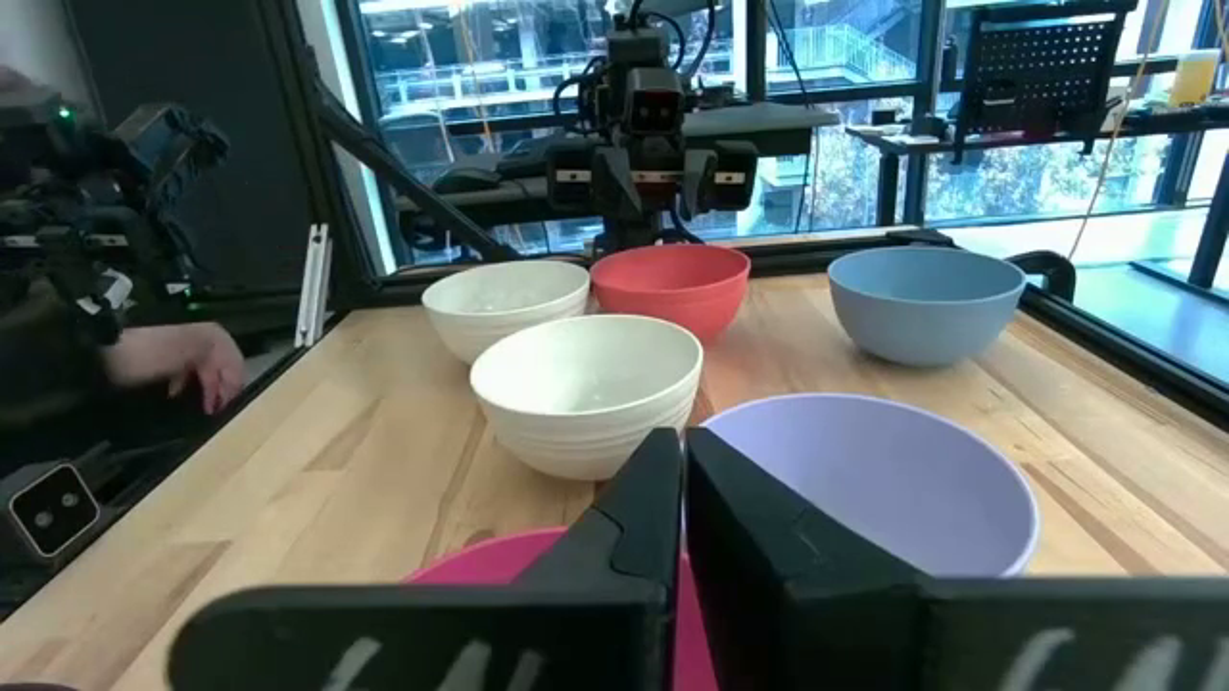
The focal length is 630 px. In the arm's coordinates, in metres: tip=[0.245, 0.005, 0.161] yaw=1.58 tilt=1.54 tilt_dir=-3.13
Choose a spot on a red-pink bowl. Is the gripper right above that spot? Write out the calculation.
Red-pink bowl: at (488, 565)
Where the gripper would land: below the image
Error right in the image: about -0.072 m
Error up in the image: about 0.101 m
Image right, in the arm's axes = (cos(yaw), sin(yaw)) = (cos(1.58), sin(1.58)) = (-0.009, 1.000)
Image up, in the arm's axes = (-sin(yaw), cos(yaw)) = (-1.000, -0.009)
Move = error right * image right + error up * image up = -0.072 * (-0.009, 1.000) + 0.101 * (-1.000, -0.009) = (-0.100, -0.073) m
Target = tip + move = (0.245, 0.005) + (-0.100, -0.073) = (0.145, -0.068) m
Distance to move = sqrt((-0.100)^2 + (-0.073)^2) = 0.124 m
Lined up (within 0.02 m)? 0.124 >= 0.02, so no
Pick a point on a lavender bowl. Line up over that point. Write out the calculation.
Lavender bowl: at (893, 469)
Where the gripper would land: below the image
Error right in the image: about 0.118 m
Error up in the image: about 0.178 m
Image right, in the arm's axes = (cos(yaw), sin(yaw)) = (cos(1.58), sin(1.58)) = (-0.009, 1.000)
Image up, in the arm's axes = (-sin(yaw), cos(yaw)) = (-1.000, -0.009)
Move = error right * image right + error up * image up = 0.118 * (-0.009, 1.000) + 0.178 * (-1.000, -0.009) = (-0.179, 0.116) m
Target = tip + move = (0.245, 0.005) + (-0.179, 0.116) = (0.066, 0.121) m
Distance to move = sqrt((-0.179)^2 + 0.116^2) = 0.213 m
Lined up before moving (within 0.02 m)? 0.213 >= 0.02, so no
